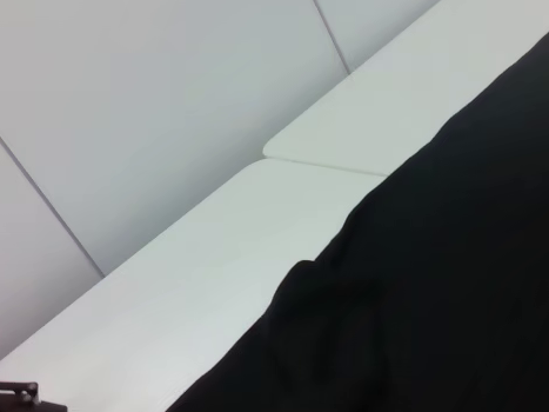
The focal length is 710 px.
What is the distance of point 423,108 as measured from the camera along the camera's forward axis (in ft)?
2.278

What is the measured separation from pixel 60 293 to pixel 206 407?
0.381 meters

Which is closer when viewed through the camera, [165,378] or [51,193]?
[165,378]

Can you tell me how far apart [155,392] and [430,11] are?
0.623 meters

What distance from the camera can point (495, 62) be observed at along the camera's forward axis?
2.300ft

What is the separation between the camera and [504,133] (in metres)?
0.574

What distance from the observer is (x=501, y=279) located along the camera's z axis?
0.435 m

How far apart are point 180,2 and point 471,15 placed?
0.338 meters

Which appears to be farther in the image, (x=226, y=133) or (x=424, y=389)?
(x=226, y=133)

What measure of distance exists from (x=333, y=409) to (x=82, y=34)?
0.493 meters

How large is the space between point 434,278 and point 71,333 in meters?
0.358

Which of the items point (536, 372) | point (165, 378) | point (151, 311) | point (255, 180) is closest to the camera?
point (536, 372)

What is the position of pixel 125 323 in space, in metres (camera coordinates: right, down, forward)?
(-0.131, 0.103, 0.628)

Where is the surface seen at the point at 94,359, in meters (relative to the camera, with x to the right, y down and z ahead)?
(-0.151, 0.128, 0.602)

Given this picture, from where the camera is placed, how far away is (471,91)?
0.674 meters

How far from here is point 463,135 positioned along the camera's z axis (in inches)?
23.79

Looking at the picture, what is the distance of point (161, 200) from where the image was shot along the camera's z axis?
82.1 centimetres

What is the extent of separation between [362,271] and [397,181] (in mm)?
117

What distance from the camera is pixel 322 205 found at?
2.074ft

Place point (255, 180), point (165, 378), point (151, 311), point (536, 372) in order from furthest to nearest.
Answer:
point (255, 180) > point (151, 311) > point (165, 378) > point (536, 372)

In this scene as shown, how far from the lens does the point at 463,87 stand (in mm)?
690

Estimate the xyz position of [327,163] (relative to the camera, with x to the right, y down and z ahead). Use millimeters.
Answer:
(52, -42, 698)

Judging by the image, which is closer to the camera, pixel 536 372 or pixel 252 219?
pixel 536 372
